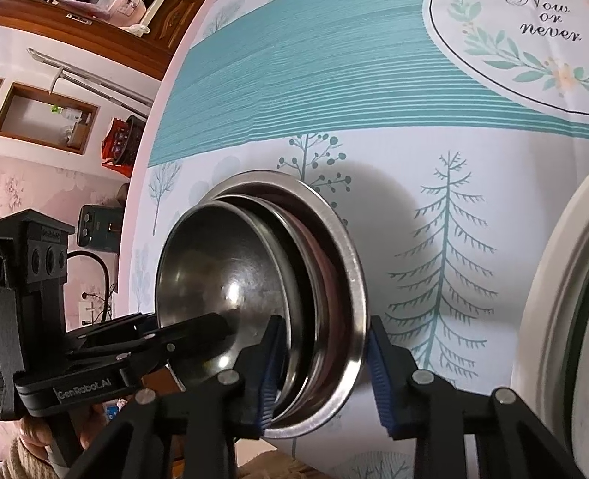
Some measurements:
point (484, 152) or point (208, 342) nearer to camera Point (484, 152)
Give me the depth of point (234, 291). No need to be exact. 16 cm
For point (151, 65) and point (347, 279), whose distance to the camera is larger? Point (151, 65)
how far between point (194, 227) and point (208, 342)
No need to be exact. 7 cm
